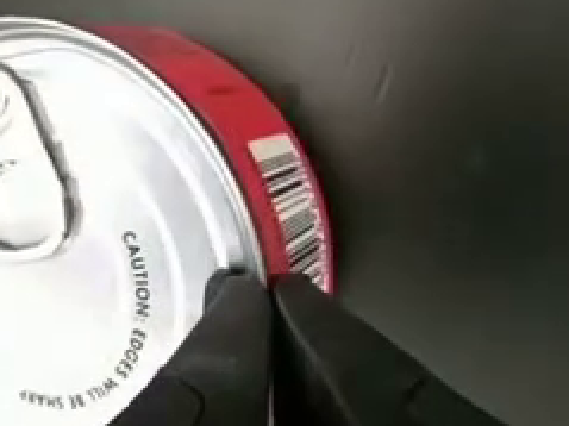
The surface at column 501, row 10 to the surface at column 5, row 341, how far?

10.6 centimetres

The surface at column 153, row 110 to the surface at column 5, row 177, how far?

3.1 centimetres

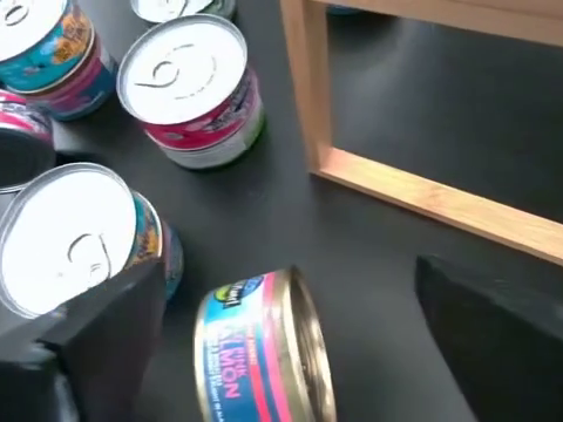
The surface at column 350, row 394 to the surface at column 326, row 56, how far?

17.7 centimetres

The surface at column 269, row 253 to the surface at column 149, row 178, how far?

11.2 centimetres

